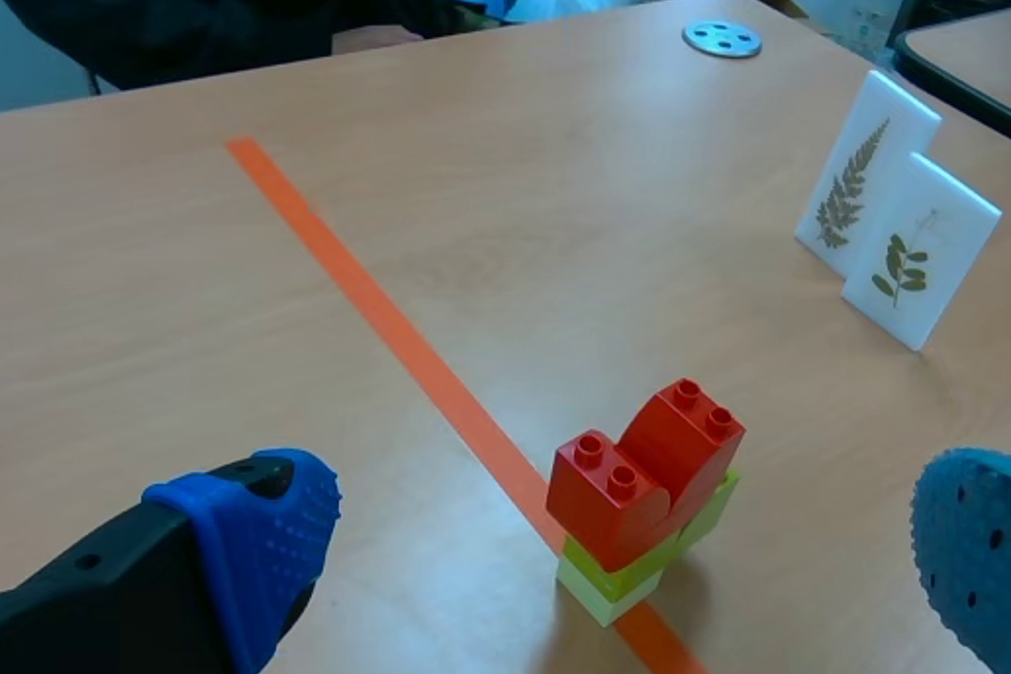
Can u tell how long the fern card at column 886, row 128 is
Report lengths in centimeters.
10.6 cm
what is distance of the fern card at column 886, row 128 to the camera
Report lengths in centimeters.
42.0 cm
